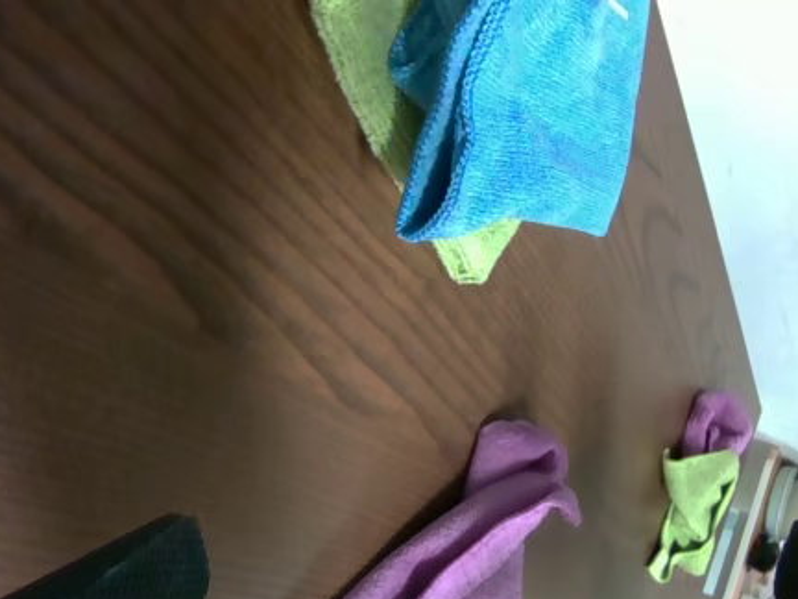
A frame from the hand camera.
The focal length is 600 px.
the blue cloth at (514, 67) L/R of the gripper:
right
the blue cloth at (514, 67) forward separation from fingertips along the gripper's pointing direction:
15.2 cm
